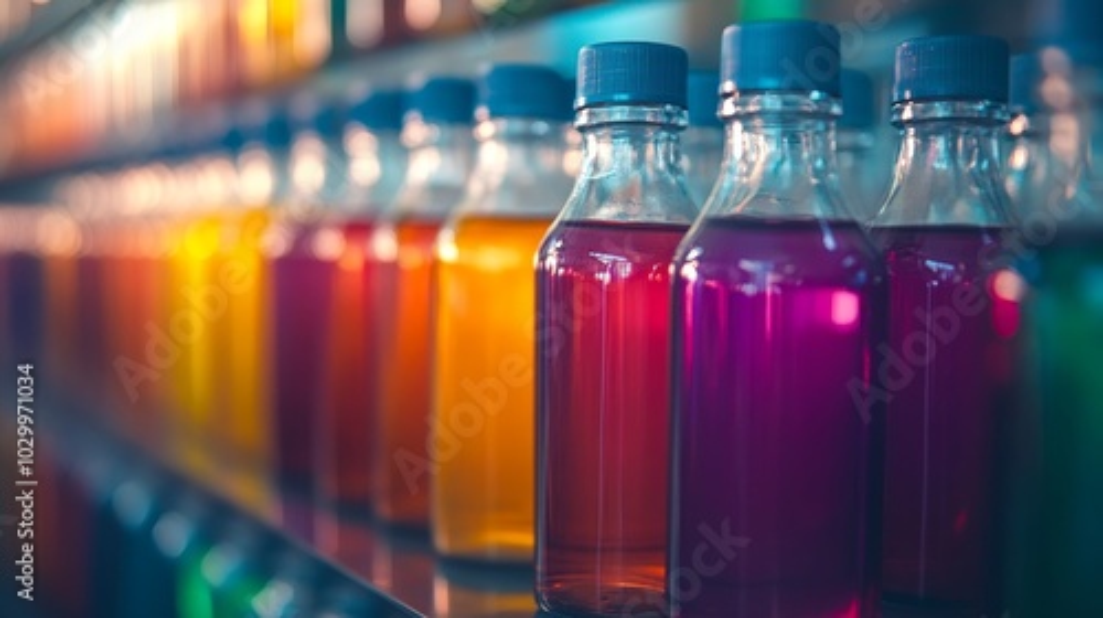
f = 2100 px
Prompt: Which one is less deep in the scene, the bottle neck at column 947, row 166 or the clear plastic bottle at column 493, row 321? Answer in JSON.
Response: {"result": "bottle neck"}

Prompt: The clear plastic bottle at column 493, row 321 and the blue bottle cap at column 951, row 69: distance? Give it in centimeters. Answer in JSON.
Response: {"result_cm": 23.1}

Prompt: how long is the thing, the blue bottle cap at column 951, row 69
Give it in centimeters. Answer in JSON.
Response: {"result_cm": 3.6}

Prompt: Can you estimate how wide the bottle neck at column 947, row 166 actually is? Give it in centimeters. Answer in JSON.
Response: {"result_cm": 3.6}

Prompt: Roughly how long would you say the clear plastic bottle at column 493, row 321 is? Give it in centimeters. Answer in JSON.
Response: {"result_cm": 19.5}

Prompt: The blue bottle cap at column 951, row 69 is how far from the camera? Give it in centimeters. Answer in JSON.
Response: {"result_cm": 68.0}

